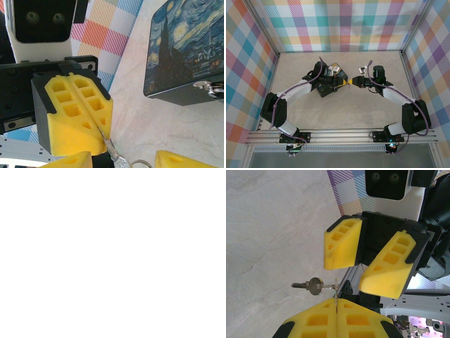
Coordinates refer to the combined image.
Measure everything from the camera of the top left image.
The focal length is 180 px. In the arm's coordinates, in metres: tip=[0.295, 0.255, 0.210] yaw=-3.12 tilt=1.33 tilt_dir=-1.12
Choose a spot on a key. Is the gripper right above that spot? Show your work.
Key: pixel (111, 151)
Going straight down, the gripper lands at: (132, 161)
Gap right in the picture ≈ -0.015 m
Gap up in the picture ≈ 0.008 m
Picture right, in the arm's axes = (cos(yaw), sin(yaw)) = (cos(-3.12), sin(-3.12)) = (-1.000, -0.022)
Picture up, in the arm's axes = (-sin(yaw), cos(yaw)) = (0.022, -1.000)
Move = gap right × picture right + gap up × picture up = -0.015 × (-1.000, -0.022) + 0.008 × (0.022, -1.000) = (0.015, -0.008) m
Goal = tip + move = (0.295, 0.255) + (0.015, -0.008) = (0.310, 0.247) m
Length of the move = √(0.015² + (-0.008)²) = 0.017 m
Lined up (within 0.02 m)? 0.017 < 0.02, so yes
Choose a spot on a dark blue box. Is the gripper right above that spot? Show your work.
Dark blue box: pixel (194, 33)
Going straight down, the gripper lands at: (132, 161)
Gap right in the picture ≈ 0.007 m
Gap up in the picture ≈ 0.176 m
Picture right, in the arm's axes = (cos(yaw), sin(yaw)) = (cos(-3.12), sin(-3.12)) = (-1.000, -0.022)
Picture up, in the arm's axes = (-sin(yaw), cos(yaw)) = (0.022, -1.000)
Move = gap right × picture right + gap up × picture up = 0.007 × (-1.000, -0.022) + 0.176 × (0.022, -1.000) = (-0.003, -0.176) m
Goal = tip + move = (0.295, 0.255) + (-0.003, -0.176) = (0.292, 0.079) m
Length of the move = √((-0.003)² + (-0.176)²) = 0.176 m
Lined up (within 0.02 m)? 0.176 ≥ 0.02, so no
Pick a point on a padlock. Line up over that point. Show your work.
Padlock: pixel (222, 94)
Going straight down, the gripper lands at: (132, 161)
Gap right in the picture ≈ -0.014 m (as if seen from straight overhead; perspective puts the point's pixel right of the landing spot)
Gap up in the picture ≈ 0.105 m
Picture right, in the arm's axes = (cos(yaw), sin(yaw)) = (cos(-3.12), sin(-3.12)) = (-1.000, -0.022)
Picture up, in the arm's axes = (-sin(yaw), cos(yaw)) = (0.022, -1.000)
Move = gap right × picture right + gap up × picture up = -0.014 × (-1.000, -0.022) + 0.105 × (0.022, -1.000) = (0.016, -0.105) m
Goal = tip + move = (0.295, 0.255) + (0.016, -0.105) = (0.311, 0.150) m
Length of the move = √(0.016² + (-0.105)²) = 0.106 m
Lined up before moving (within 0.02 m)? 0.106 ≥ 0.02, so no
